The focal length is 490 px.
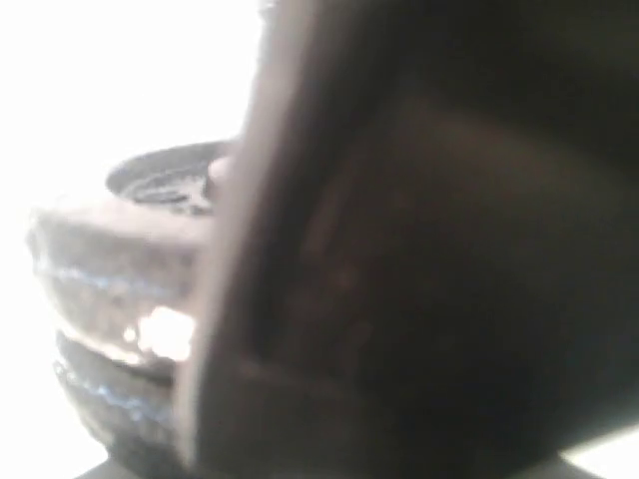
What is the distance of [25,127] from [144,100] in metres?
0.060

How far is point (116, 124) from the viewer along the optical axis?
0.218 m

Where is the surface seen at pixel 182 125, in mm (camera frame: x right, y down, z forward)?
(-58, -39, 211)

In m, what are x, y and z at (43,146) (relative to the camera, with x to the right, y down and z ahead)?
(-0.124, -0.032, 0.224)

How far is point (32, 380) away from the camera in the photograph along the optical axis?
0.223 m

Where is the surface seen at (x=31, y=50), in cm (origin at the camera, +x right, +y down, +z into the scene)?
(-13.1, -7.6, 22.6)

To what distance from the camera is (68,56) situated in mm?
223

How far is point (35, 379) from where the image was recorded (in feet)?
0.731

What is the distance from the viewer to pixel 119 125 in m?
0.218

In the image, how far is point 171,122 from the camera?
0.696ft

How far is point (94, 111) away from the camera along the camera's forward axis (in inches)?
8.67

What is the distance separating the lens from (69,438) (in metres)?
0.219

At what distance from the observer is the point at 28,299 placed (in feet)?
0.735

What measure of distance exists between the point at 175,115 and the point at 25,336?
0.121 meters

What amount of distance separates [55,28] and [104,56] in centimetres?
2.8
